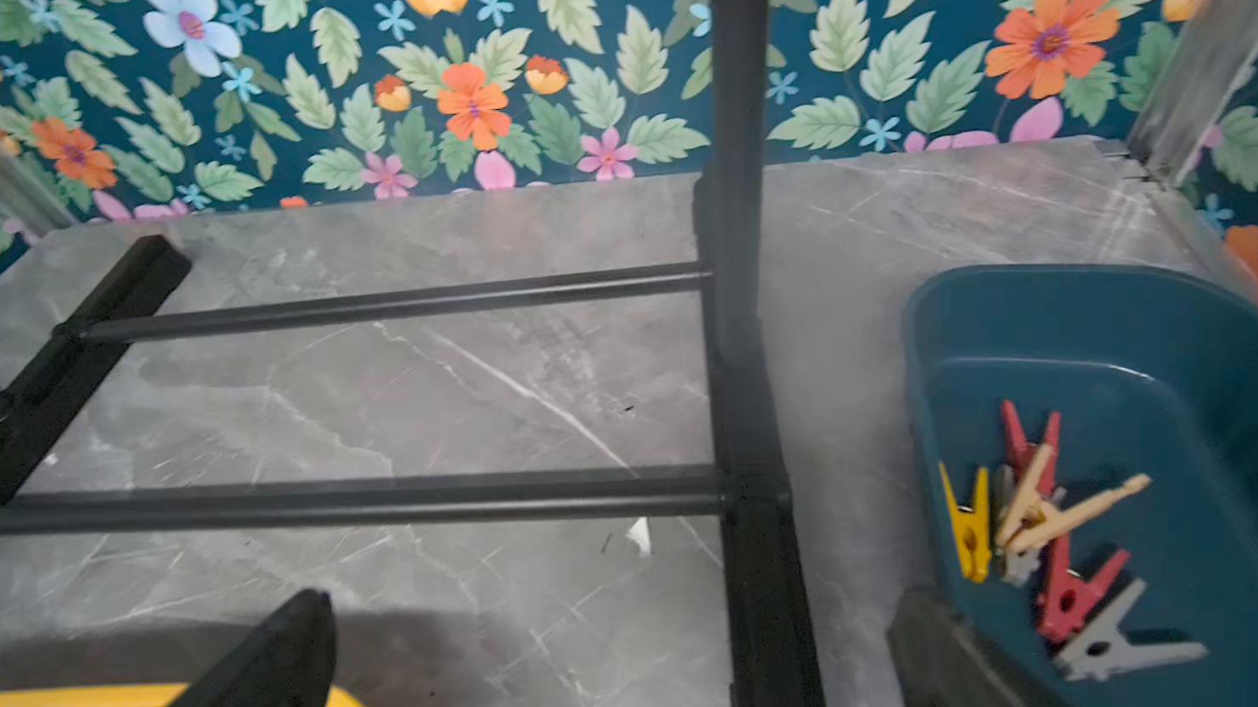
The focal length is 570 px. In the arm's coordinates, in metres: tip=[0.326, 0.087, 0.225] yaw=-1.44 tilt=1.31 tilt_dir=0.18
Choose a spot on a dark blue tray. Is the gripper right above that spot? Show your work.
Dark blue tray: at (1210, 363)
Going straight down, the gripper lands: below the image
Offset right in the image ≈ 0.285 m
Offset up in the image ≈ 0.161 m
Image right, in the arm's axes = (cos(yaw), sin(yaw)) = (cos(-1.44), sin(-1.44)) = (0.130, -0.991)
Image up, in the arm's axes = (-sin(yaw), cos(yaw)) = (0.991, 0.130)
Move = offset right × image right + offset up × image up = 0.285 × (0.130, -0.991) + 0.161 × (0.991, 0.130) = (0.197, -0.262) m
Target = tip + move = (0.326, 0.087) + (0.197, -0.262) = (0.523, -0.175) m
Distance to move = √(0.197² + (-0.262)²) = 0.328 m
Lined up (within 0.02 m)? 0.328 ≥ 0.02, so no
